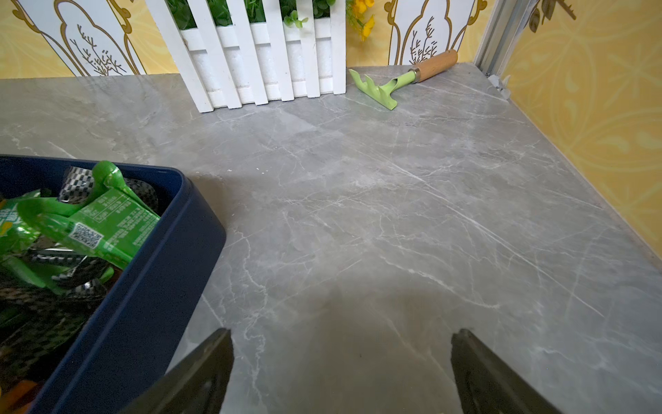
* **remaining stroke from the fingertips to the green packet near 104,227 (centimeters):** 5.6
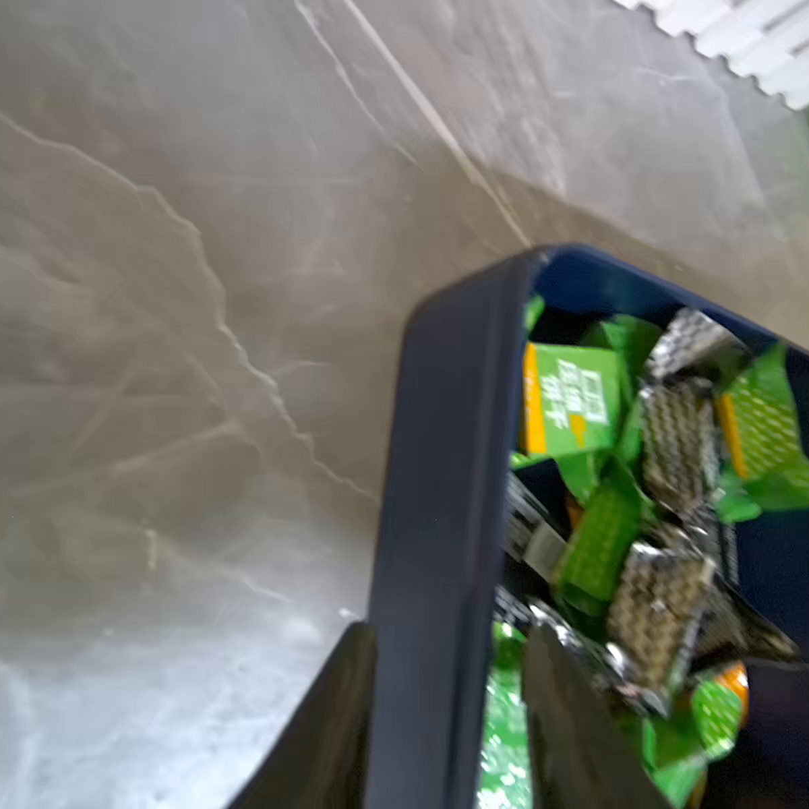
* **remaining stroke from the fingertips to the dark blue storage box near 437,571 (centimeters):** 2.0
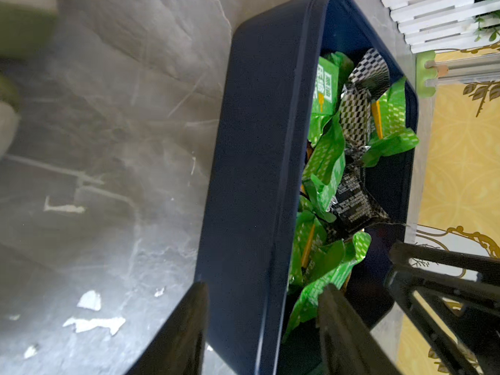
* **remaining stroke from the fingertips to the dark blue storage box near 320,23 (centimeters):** 6.0
